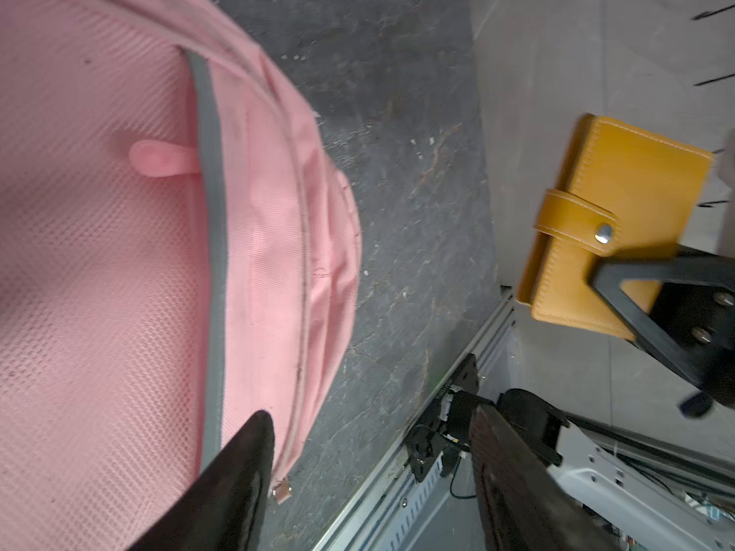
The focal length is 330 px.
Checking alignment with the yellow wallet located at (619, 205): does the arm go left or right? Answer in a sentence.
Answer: In the photo, the yellow wallet located at (619, 205) is found to the right of the gripper.
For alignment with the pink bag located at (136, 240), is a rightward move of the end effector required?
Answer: no
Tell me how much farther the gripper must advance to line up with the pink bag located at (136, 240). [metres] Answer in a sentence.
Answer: Measured along the approach axis, the fingertips are short of the pink bag located at (136, 240) by 0.057 metres.
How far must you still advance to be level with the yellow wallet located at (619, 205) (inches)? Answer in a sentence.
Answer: Along the gripper's pointing direction, the yellow wallet located at (619, 205) lies ahead of the fingertips by 4.2 inches.
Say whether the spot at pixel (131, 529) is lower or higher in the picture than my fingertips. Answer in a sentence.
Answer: The spot at pixel (131, 529) is lower in the picture.
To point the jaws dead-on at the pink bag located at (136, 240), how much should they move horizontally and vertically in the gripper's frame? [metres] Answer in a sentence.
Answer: The alignment correction needed for the pink bag located at (136, 240) in the gripper's own frame is 0.094 metres left and 0.031 metres up.
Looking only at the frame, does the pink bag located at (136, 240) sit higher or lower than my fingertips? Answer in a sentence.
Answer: The pink bag located at (136, 240) is higher in the frame.
